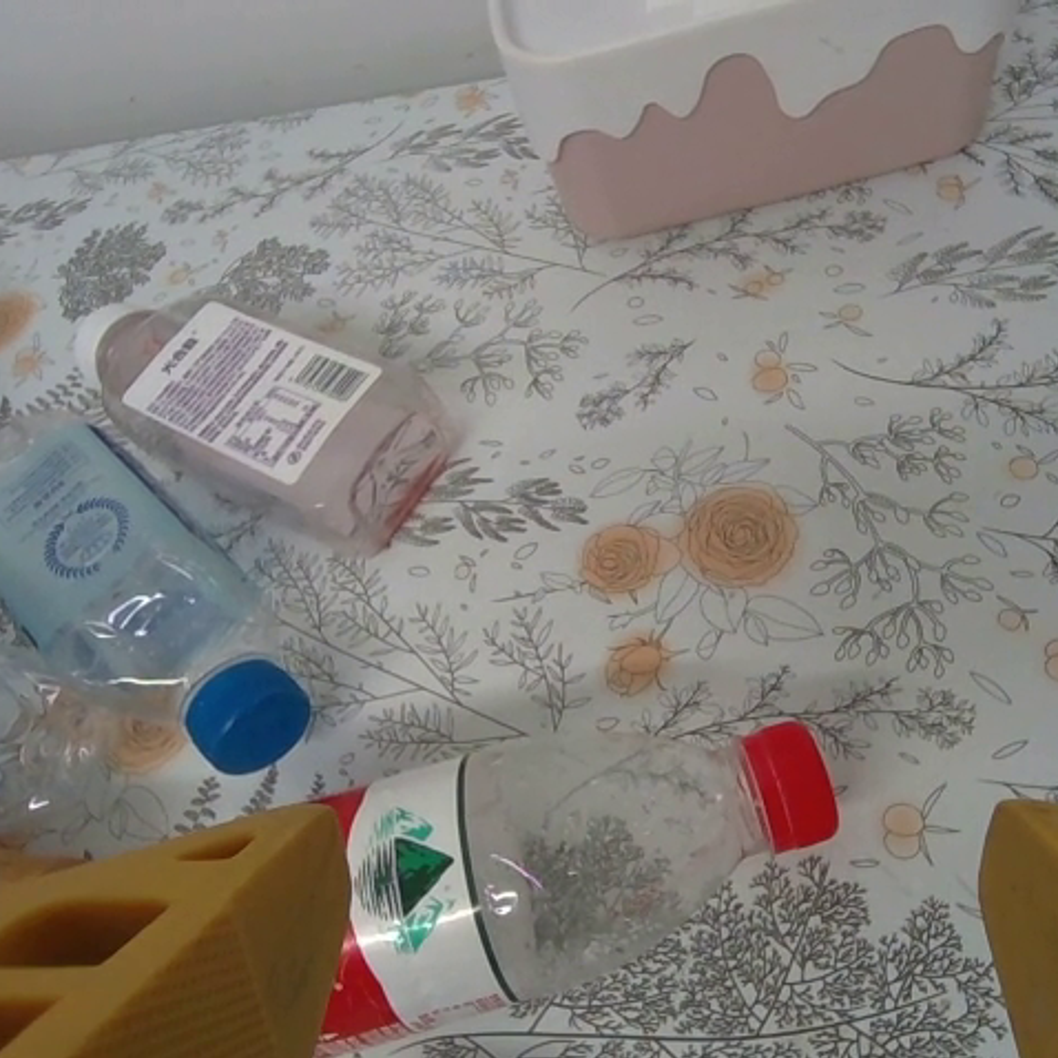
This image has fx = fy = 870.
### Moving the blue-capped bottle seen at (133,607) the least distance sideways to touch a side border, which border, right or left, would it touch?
left

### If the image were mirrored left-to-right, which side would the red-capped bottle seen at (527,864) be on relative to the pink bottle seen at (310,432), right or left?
left

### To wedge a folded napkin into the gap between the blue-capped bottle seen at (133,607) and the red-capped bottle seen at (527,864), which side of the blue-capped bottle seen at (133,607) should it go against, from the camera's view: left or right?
right

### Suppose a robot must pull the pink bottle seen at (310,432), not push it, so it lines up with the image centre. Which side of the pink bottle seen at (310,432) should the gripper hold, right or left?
right

